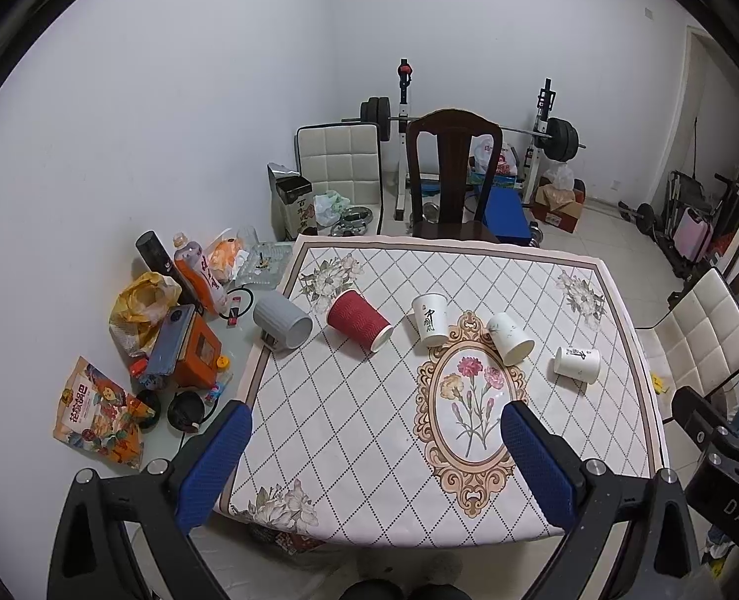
The surface at (x=395, y=154) is at a depth of 2240 mm.
distance from the surface at (x=394, y=144) to the surface at (x=170, y=130) is roughly 1904 mm
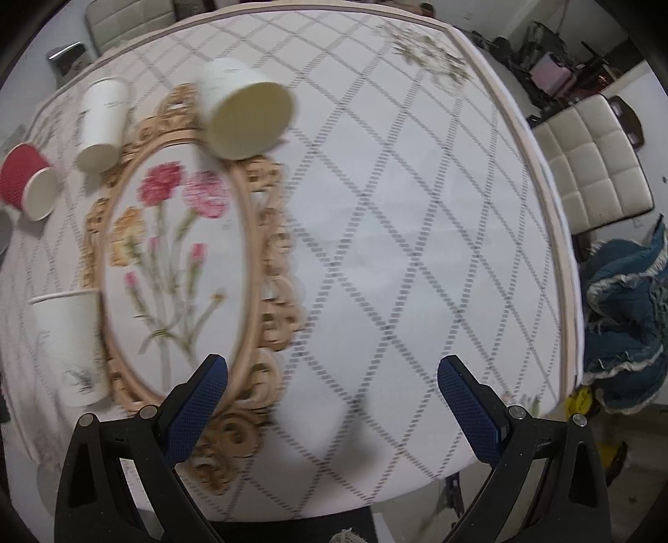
The surface at (x=192, y=188) is at a depth of 182 mm.
distance from the surface at (x=254, y=141) to the surface at (x=120, y=375) is roughly 230 mm
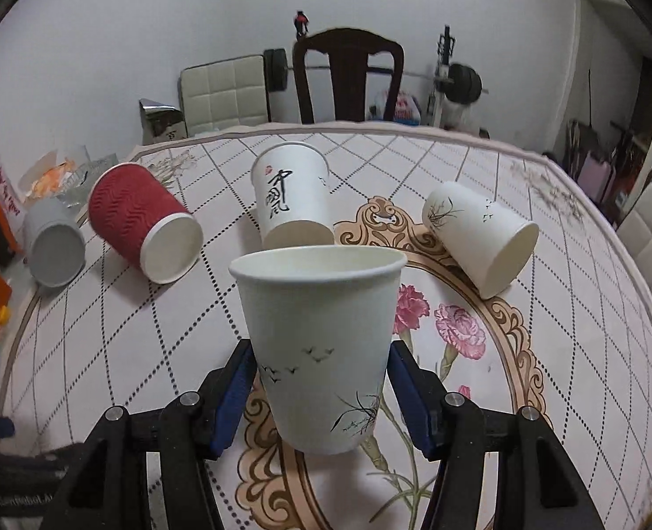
The surface at (x=131, y=336) is at a depth of 171 mm.
distance from the surface at (x=512, y=164) to the surface at (x=199, y=424) is roughly 540 mm
